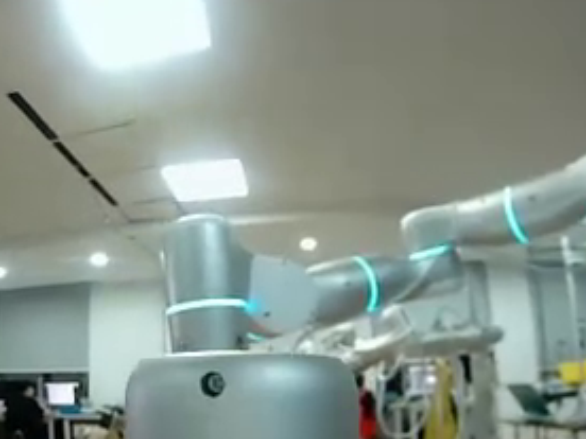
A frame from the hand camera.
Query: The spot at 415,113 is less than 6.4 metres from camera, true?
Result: Yes
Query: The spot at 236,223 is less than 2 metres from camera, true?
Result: No
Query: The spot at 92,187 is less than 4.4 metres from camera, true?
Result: Yes
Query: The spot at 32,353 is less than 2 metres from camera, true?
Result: No
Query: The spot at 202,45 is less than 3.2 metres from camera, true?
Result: Yes
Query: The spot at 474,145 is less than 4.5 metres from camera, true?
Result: Yes
